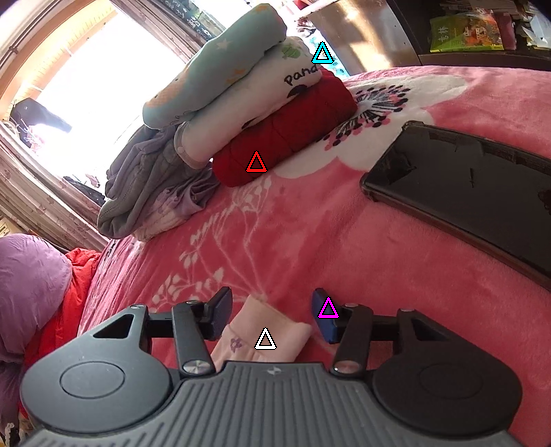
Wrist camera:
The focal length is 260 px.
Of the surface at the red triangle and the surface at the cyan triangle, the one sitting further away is the surface at the cyan triangle.
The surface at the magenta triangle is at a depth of 3.9 inches.
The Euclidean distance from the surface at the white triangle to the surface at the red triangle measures 7.8 inches.
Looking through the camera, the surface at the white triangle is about 6.1 inches away.
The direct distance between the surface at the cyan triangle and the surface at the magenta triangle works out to 51.8 inches.
